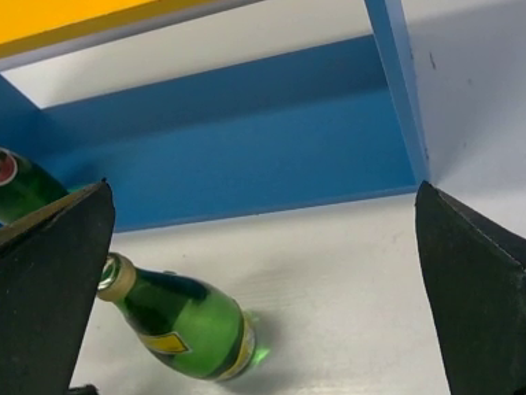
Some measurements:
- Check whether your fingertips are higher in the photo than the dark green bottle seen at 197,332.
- Yes.
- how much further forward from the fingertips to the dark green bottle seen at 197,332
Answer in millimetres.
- 53 mm.
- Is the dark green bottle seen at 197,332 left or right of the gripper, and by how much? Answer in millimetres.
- Left: 54 mm.
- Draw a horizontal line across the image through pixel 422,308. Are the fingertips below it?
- No.
